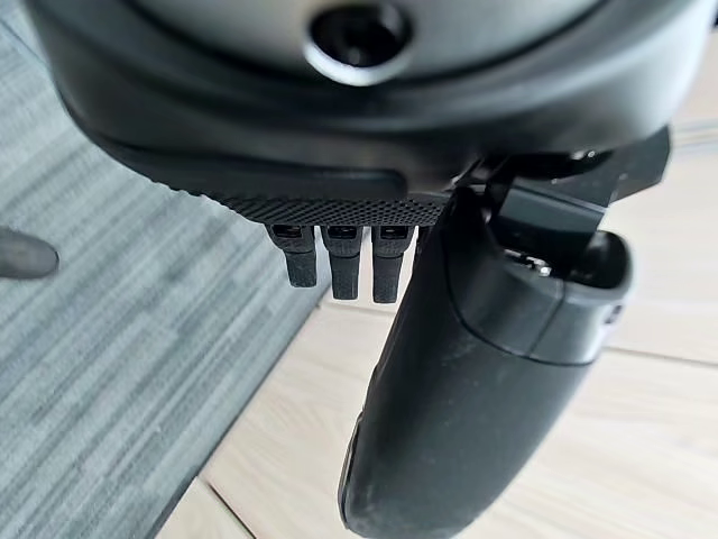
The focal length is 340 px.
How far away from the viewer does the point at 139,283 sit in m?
0.590

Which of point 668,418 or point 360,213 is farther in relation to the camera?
point 668,418

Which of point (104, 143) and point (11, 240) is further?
point (11, 240)

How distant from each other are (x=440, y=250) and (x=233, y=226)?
703 millimetres

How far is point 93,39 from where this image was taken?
4.3 centimetres

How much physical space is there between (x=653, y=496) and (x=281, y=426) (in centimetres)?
51.3

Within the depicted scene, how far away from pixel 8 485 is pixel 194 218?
49.5 cm

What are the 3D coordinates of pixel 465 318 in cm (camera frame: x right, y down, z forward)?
(1.5, 0.6, 5.9)

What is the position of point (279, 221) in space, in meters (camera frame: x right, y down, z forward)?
(-0.029, -0.018, 0.104)

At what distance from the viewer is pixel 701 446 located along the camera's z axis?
1.053 feet

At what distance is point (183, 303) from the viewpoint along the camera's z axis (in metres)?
0.638

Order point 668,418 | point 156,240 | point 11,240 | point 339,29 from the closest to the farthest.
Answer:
1. point 339,29
2. point 668,418
3. point 11,240
4. point 156,240

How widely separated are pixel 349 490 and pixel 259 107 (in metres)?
0.087

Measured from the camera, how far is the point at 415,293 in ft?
0.219

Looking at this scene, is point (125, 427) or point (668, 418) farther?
point (125, 427)

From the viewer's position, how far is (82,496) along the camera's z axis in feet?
1.815

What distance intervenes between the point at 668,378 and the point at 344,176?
0.459m

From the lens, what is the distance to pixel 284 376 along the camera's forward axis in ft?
2.236

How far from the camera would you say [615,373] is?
1.296ft

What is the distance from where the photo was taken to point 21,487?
1.640 feet

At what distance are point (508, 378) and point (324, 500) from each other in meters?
0.513

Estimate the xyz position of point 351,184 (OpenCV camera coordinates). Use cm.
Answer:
(-0.4, -1.8, 6.2)

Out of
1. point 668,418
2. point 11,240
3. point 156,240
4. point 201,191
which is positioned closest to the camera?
point 201,191
